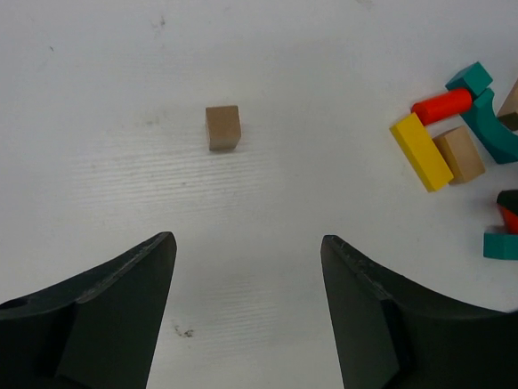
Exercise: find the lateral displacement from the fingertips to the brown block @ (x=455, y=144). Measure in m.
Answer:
right by 0.187 metres
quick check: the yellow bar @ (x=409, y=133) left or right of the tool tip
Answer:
right
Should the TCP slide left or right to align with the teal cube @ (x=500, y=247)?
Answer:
right
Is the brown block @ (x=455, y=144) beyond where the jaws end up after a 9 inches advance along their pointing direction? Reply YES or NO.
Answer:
NO
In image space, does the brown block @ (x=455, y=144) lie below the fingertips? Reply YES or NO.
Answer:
NO
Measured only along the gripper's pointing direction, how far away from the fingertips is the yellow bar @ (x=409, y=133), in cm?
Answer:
17.8 centimetres
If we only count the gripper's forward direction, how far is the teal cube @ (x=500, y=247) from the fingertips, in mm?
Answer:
98 millimetres
